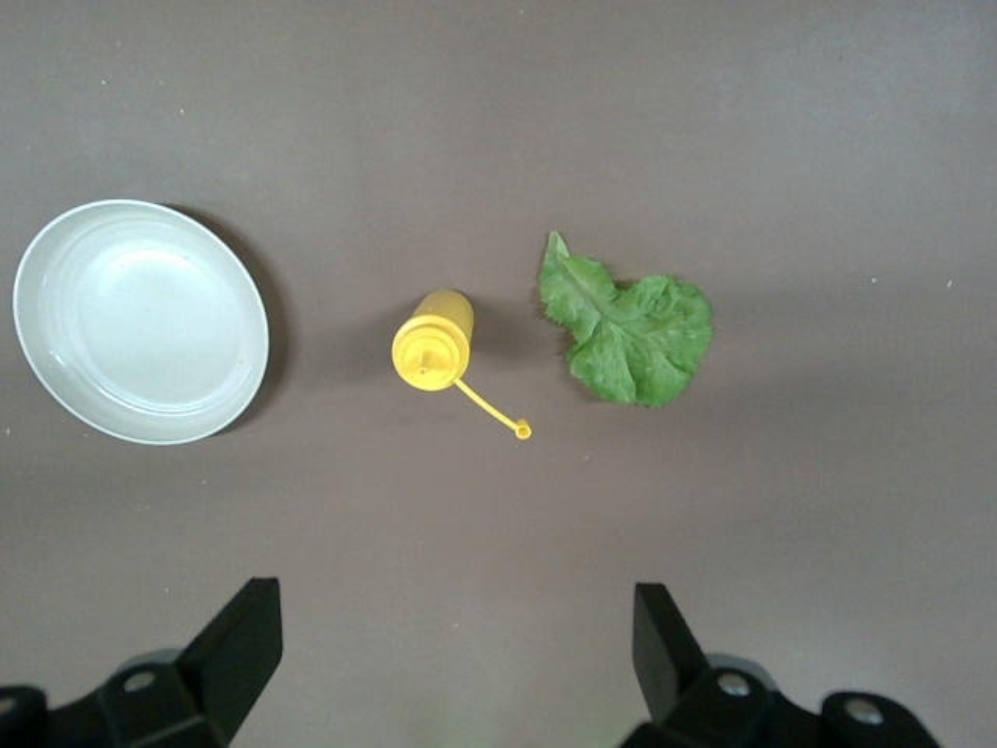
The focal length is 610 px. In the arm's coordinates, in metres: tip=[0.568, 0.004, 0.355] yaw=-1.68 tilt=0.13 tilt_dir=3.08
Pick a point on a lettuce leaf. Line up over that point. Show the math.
Lettuce leaf: pixel (631, 328)
Going straight down, the gripper lands at: (482, 343)
Error right in the image ≈ 0.124 m
Error up in the image ≈ 0.014 m
Image right, in the arm's axes = (cos(yaw), sin(yaw)) = (cos(-1.68), sin(-1.68)) = (-0.109, -0.994)
Image up, in the arm's axes = (-sin(yaw), cos(yaw)) = (0.994, -0.109)
Move = error right * image right + error up * image up = 0.124 * (-0.109, -0.994) + 0.014 * (0.994, -0.109) = (0.000, -0.125) m
New position = tip + move = (0.568, 0.004) + (0.000, -0.125) = (0.568, -0.121) m
Distance to move = sqrt(0.000^2 + (-0.125)^2) = 0.125 m
Lined up before the move (within 0.02 m)? 0.125 >= 0.02, so no
